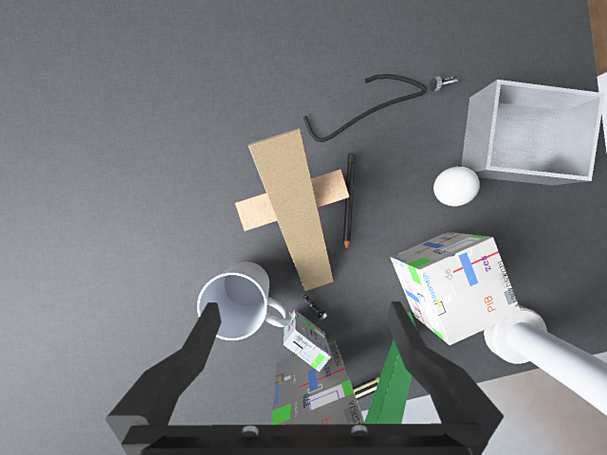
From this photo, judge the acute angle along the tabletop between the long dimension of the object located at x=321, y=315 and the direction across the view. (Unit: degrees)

49 degrees

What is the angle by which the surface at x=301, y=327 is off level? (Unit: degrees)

89 degrees

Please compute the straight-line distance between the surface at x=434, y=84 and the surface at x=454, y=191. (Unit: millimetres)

165 mm

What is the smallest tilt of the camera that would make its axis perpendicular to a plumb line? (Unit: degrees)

86 degrees

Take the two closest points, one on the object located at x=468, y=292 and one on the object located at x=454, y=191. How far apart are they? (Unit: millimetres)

40 mm

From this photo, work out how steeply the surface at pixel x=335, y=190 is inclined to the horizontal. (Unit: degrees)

0 degrees

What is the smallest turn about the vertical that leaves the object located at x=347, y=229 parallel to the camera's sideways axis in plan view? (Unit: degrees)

87 degrees

